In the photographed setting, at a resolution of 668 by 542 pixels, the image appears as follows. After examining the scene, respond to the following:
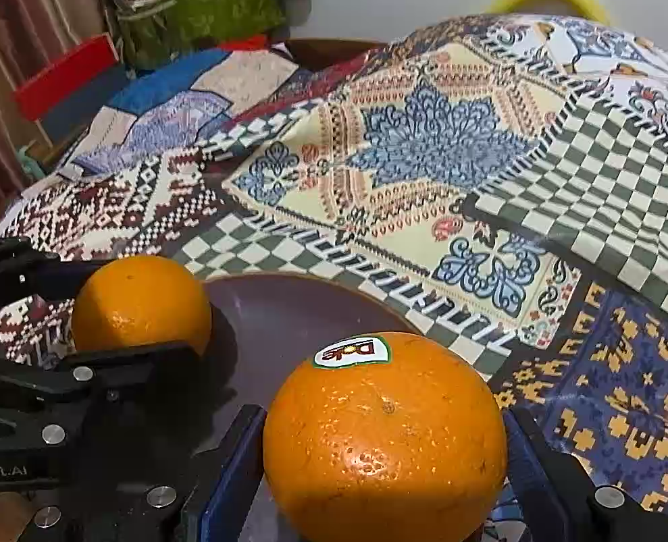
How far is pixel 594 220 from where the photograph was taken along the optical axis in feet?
0.677

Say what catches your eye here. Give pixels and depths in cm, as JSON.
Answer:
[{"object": "plain orange", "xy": [141, 307], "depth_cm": 14.9}, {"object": "Dole sticker", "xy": [352, 351], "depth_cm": 10.3}]

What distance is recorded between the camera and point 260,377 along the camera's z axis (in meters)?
0.178

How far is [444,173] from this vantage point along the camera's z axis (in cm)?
25.7

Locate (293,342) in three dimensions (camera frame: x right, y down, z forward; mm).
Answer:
(-18, 31, 183)

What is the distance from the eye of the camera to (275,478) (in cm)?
9.1

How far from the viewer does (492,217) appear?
8.42 inches

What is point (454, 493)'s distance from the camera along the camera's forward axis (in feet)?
0.260

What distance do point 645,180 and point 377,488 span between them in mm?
288

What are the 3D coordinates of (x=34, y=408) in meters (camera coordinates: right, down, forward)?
(-0.095, 0.039, 0.100)

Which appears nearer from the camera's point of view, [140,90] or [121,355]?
[121,355]

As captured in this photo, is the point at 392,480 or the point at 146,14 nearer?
the point at 392,480

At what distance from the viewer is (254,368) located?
7.11 inches

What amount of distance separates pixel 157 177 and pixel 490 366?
265mm

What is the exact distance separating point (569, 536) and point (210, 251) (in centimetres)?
24.8

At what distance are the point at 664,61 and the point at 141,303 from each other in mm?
487

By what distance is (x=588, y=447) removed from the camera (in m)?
0.133

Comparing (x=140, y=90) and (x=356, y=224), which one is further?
(x=140, y=90)
